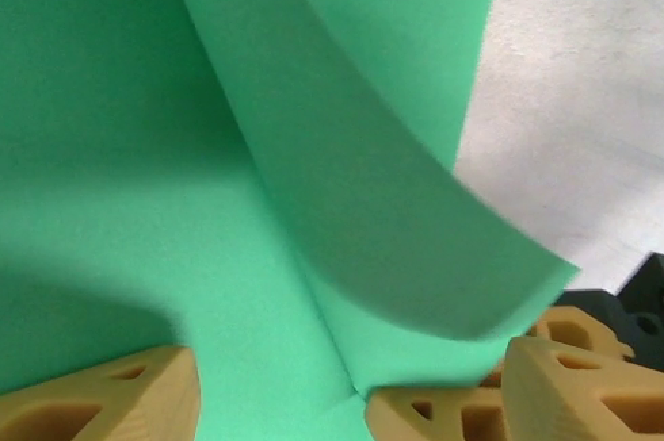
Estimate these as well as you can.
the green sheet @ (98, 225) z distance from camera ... 0.076 meters
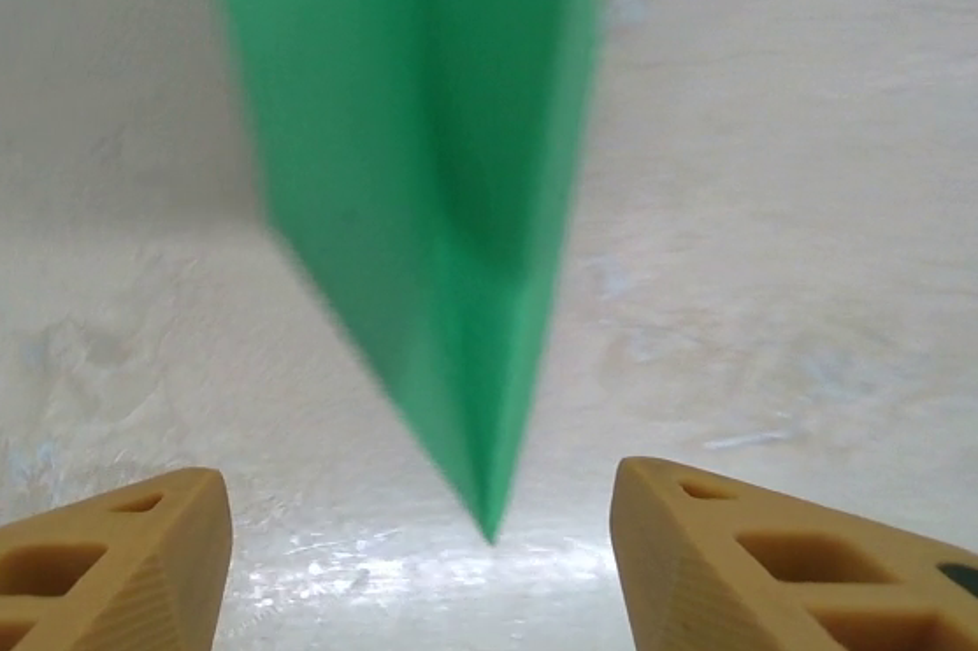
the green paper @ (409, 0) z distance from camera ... 0.195 meters
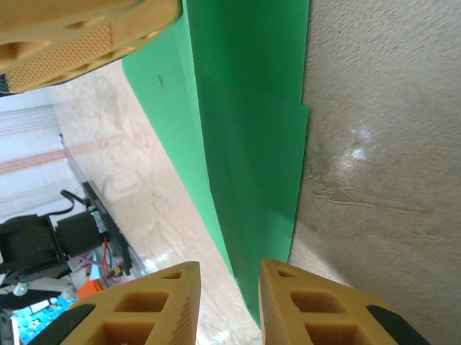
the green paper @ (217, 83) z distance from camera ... 0.105 meters
